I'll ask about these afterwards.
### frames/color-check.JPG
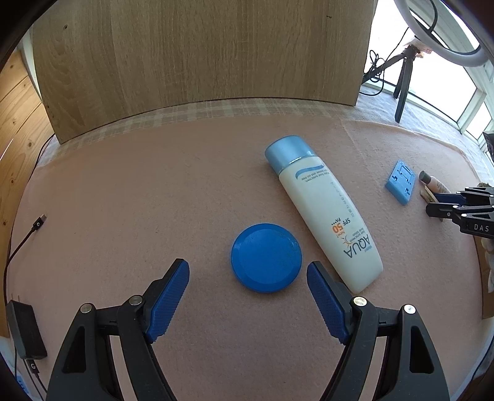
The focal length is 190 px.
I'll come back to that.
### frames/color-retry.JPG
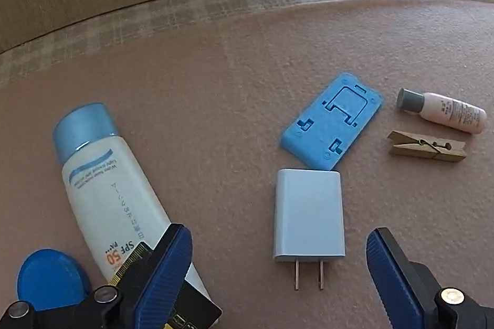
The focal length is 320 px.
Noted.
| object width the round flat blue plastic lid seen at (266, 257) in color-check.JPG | 2.0 inches |
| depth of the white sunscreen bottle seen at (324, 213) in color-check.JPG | 5.2 inches |
